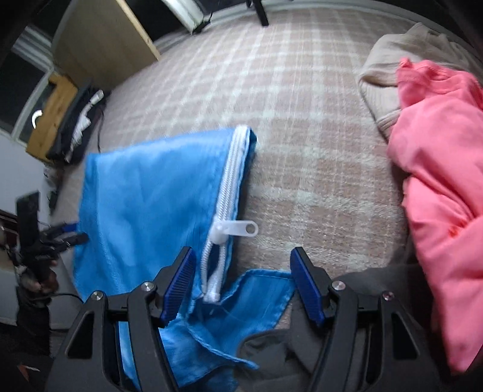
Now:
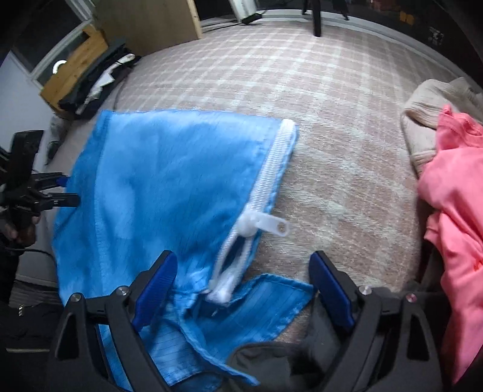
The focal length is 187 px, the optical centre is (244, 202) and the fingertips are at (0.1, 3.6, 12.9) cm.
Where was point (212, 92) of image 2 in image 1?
[178, 113]
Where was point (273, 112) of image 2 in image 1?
[233, 118]
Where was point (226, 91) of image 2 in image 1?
[190, 110]
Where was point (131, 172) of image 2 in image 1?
[124, 208]
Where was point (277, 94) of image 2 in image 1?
[234, 100]
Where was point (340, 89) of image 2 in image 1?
[293, 75]
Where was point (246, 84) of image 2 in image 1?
[206, 97]
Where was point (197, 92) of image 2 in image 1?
[166, 116]
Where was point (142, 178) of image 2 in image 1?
[134, 211]
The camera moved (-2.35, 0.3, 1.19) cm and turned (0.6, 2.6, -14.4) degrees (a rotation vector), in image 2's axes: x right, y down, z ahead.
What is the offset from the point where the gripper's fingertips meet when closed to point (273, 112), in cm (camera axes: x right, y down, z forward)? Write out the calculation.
Match in image 1: (233, 118)
Lens distortion: too large to triangulate
Depth ≈ 14.9 cm
Right of the camera ≈ 2.6 cm
Down from the camera ≈ -7.9 cm
Offset = (right, down, depth) - fingertips = (2.6, -7.9, 14.9) - (0.1, 3.6, 12.9) = (2.5, -11.5, 2.0) cm
If I closed now, would that point be between the fingertips? no
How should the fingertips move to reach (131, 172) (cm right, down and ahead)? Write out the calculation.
Match in image 1: (124, 208)
Lens distortion: too large to triangulate
Depth ≈ 14.2 cm
Right of the camera ≈ -9.9 cm
Down from the camera ≈ -2.6 cm
Offset = (right, down, depth) - fingertips = (-9.9, -2.6, 14.2) - (0.1, 3.6, 12.9) = (-10.0, -6.2, 1.3) cm
If I closed now, would that point be between the fingertips? no
